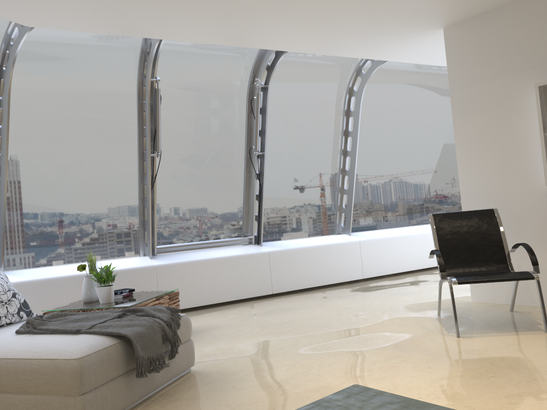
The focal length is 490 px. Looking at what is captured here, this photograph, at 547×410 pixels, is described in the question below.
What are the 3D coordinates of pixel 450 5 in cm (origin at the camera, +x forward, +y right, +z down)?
(460, 167, -188)

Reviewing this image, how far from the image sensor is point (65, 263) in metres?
5.86

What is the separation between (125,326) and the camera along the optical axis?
2941 millimetres

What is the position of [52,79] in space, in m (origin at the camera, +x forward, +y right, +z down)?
(5.37, -2.45, -1.39)

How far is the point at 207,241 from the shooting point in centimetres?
654

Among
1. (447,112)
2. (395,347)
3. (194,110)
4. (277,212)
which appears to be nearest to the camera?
(395,347)

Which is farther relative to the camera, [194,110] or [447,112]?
[447,112]

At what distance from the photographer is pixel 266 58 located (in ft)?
20.0

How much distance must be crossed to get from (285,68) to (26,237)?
3854mm

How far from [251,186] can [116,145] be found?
6.11 feet

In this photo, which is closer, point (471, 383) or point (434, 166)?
point (471, 383)

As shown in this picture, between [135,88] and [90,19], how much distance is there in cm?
163

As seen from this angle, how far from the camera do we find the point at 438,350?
11.3 feet

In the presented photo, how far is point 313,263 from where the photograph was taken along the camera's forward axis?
6885 mm

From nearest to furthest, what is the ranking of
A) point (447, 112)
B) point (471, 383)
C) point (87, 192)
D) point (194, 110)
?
point (471, 383) < point (87, 192) < point (194, 110) < point (447, 112)

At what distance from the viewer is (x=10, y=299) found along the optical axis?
3484 mm

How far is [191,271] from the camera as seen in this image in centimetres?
605

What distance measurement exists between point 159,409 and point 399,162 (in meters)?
6.24

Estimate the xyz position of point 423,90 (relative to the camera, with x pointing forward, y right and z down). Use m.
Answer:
(7.88, 2.43, -1.85)

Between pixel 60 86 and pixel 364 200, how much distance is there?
15.5 feet

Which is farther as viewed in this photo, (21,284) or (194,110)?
(194,110)

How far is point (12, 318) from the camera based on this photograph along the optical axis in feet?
11.2

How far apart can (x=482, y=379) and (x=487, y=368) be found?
8.2 inches
